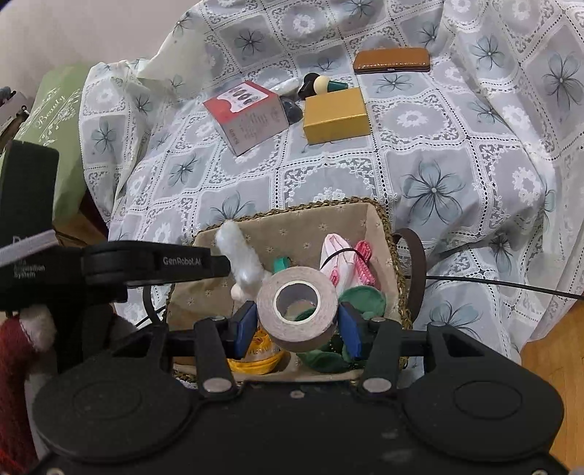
Does the width of the beige tape roll fall short of 100 millimetres? Answer in JSON.
=> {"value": true}
Looking at the frame, which way is the brown case at (388,60) from the beige tape roll, up or down? Answer in JSON.
=> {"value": "up"}
The brown case at (388,60) is where the beige tape roll has to end up. Which way does it move, left or right? Answer in JSON.
=> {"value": "right"}
To end up at the red-and-grey box at (248,114), should the brown case at (388,60) be nudged left or right? Answer in JSON.
=> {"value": "left"}
compared to the red-and-grey box at (248,114), is the beige tape roll closer to or farther from the camera? Answer in JSON.
=> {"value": "closer"}
